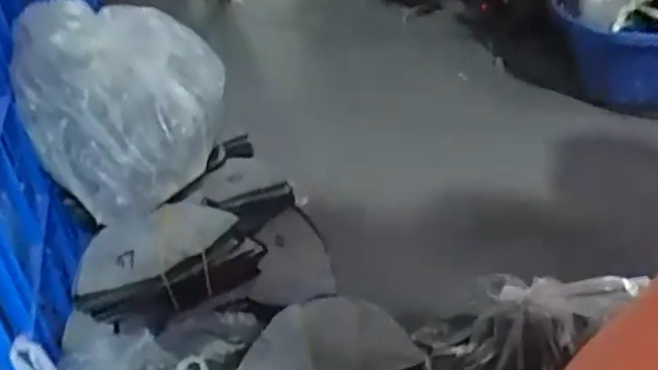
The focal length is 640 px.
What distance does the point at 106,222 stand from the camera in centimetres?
66.0

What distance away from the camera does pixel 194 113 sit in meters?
0.672

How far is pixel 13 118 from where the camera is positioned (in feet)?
2.125

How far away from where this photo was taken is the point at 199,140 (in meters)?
0.687

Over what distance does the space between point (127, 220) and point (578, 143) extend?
0.635 m

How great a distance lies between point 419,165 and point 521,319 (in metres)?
1.080

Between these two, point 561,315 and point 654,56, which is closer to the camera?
point 561,315

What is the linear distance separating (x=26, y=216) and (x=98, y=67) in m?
0.166

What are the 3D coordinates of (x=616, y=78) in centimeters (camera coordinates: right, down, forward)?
(42.9, -15.8, 93.4)

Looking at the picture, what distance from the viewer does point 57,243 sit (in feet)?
2.416

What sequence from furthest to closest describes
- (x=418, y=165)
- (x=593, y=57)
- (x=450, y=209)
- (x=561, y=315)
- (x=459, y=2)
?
(x=418, y=165) → (x=459, y=2) → (x=593, y=57) → (x=450, y=209) → (x=561, y=315)

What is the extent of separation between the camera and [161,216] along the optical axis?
2.155ft

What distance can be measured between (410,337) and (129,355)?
25.4cm

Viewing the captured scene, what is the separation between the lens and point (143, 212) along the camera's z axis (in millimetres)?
646

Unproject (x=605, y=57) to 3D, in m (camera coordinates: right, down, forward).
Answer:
(0.407, -0.187, 0.919)

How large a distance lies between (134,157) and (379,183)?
1156 millimetres

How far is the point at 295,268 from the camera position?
73.4cm

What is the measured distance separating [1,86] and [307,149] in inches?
41.46

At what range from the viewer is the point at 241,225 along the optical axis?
76.8 cm

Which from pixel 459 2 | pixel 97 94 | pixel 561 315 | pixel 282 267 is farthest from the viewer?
pixel 459 2

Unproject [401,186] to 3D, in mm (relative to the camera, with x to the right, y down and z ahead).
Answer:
(193, 3, 1683)

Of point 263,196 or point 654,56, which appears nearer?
point 263,196

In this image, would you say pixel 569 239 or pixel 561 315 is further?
pixel 569 239
